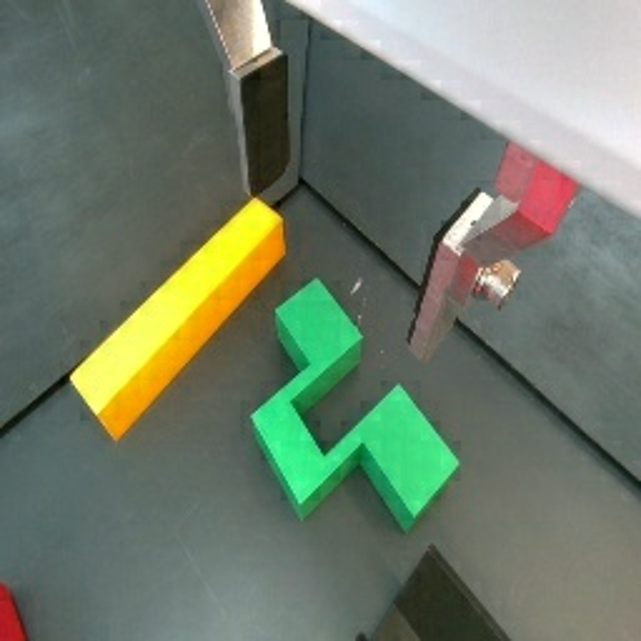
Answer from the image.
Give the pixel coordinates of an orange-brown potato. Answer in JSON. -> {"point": null}
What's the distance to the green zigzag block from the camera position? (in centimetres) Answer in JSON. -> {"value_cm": 27}
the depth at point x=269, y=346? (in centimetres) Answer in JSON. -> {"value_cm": 35}
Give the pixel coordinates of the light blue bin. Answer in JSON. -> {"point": null}
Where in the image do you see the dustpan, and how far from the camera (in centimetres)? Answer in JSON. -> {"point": null, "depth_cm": null}
